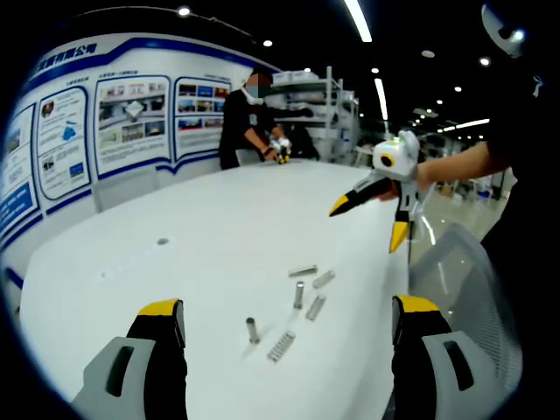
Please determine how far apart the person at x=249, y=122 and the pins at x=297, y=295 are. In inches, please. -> As the crow flies, the person at x=249, y=122 to the pins at x=297, y=295 is 58.7 inches.
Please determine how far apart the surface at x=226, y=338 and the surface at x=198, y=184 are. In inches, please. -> As the crow flies, the surface at x=226, y=338 to the surface at x=198, y=184 is 37.1 inches.
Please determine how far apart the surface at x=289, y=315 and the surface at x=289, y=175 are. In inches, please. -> As the crow flies, the surface at x=289, y=315 to the surface at x=289, y=175 is 39.6 inches.
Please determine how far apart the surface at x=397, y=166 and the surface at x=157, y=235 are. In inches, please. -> As the crow flies, the surface at x=397, y=166 to the surface at x=157, y=235 is 24.8 inches.
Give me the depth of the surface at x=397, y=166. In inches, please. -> The surface at x=397, y=166 has a depth from the camera of 10.2 inches.
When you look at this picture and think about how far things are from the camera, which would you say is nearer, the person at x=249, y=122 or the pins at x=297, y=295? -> Of the person at x=249, y=122 and the pins at x=297, y=295, the one in front from the camera's view is the pins.
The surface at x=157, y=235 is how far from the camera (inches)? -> Along the camera's viewing axis, the surface at x=157, y=235 is 18.5 inches out.
